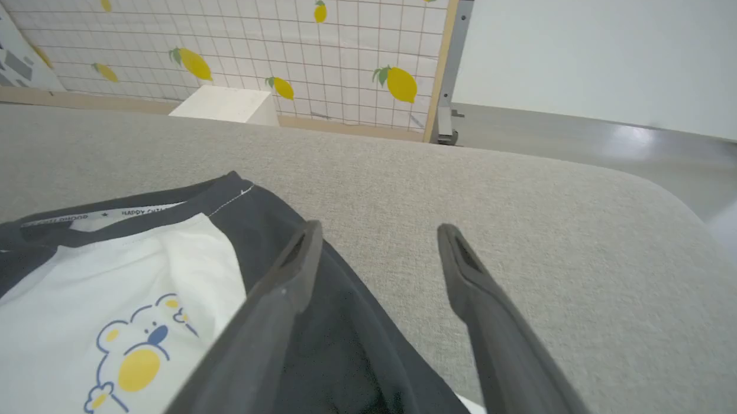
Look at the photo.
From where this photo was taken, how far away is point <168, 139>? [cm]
32.3 centimetres
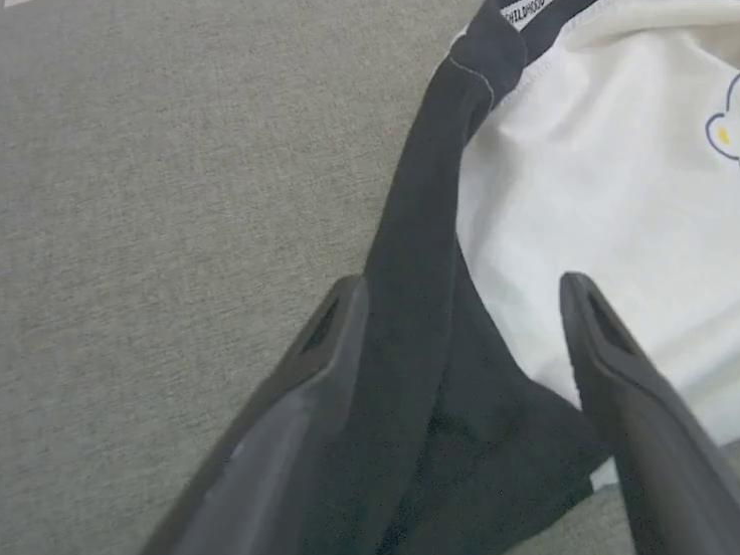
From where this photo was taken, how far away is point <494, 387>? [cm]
14.2 centimetres
